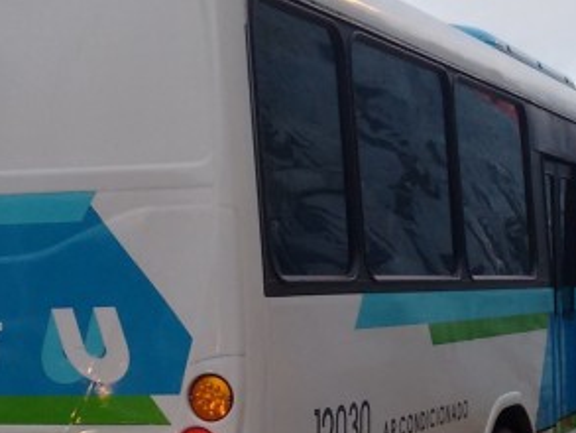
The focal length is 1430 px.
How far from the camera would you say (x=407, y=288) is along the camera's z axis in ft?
21.8

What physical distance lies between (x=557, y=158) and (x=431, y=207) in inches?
103

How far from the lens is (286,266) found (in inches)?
213

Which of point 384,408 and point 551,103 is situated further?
point 551,103

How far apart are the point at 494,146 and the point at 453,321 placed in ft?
4.73

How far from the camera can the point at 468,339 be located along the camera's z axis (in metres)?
7.48

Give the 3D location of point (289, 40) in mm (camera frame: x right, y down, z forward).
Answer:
(6, -692, 5705)

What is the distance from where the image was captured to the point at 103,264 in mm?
5166

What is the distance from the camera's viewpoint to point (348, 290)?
5938 millimetres

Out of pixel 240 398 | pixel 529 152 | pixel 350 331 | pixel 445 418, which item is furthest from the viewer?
pixel 529 152

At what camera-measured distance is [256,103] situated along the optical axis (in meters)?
5.29

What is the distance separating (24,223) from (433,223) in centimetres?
254

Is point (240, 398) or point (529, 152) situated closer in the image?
point (240, 398)

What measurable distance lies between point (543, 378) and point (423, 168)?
7.79 ft

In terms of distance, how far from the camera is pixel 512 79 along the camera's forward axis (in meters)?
8.73

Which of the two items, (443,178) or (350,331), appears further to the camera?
(443,178)

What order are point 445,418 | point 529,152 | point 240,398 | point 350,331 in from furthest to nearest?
point 529,152, point 445,418, point 350,331, point 240,398

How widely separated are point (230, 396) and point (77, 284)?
0.71 m

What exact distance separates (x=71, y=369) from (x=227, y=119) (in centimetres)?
106

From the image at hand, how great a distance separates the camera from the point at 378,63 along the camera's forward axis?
6.58 metres

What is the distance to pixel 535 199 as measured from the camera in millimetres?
8944

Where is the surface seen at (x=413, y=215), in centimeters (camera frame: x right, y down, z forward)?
(60, 0, 688)

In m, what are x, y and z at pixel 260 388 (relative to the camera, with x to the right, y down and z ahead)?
(-0.10, 0.61, 5.08)
